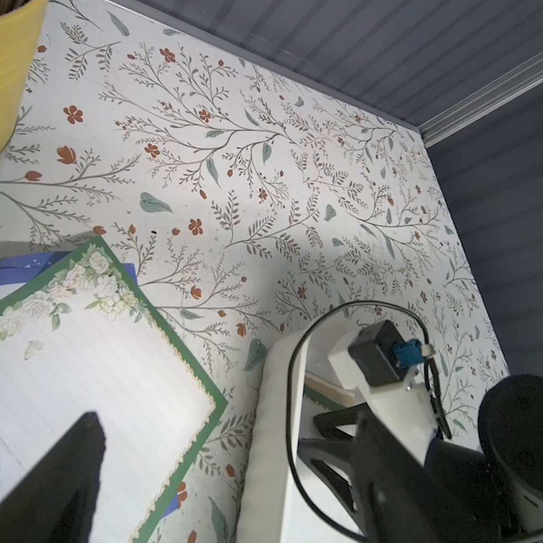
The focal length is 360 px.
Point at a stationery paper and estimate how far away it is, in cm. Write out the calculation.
Position in the image: (71, 349)
Endpoints: (3, 299), (165, 508)
Span in the image = √((165 − 3)² + (508 − 299)²) = 264 px
Real span ≈ 17.1 cm
Distance = focal length × real span / span in the image = 360 × 17.1 / 264 = 23.3 cm
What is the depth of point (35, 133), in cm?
28.7
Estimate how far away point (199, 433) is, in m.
0.279
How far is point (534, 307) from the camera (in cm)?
66.6
